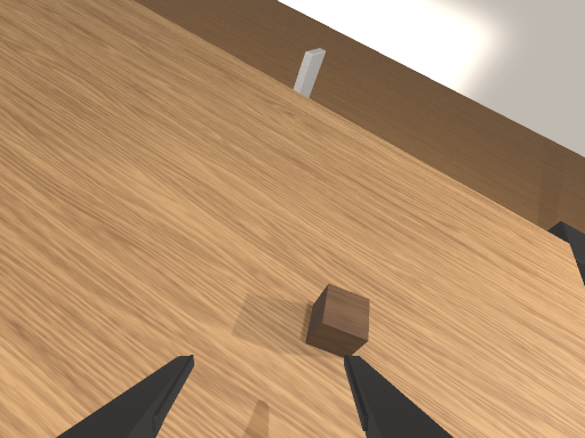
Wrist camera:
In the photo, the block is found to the right of the gripper.
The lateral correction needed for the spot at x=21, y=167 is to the left.
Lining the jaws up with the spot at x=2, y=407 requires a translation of 0.139 m left and 0.040 m down.
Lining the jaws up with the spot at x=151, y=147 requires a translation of 0.143 m left and 0.118 m up.
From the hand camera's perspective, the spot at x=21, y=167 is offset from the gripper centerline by 0.091 m up.
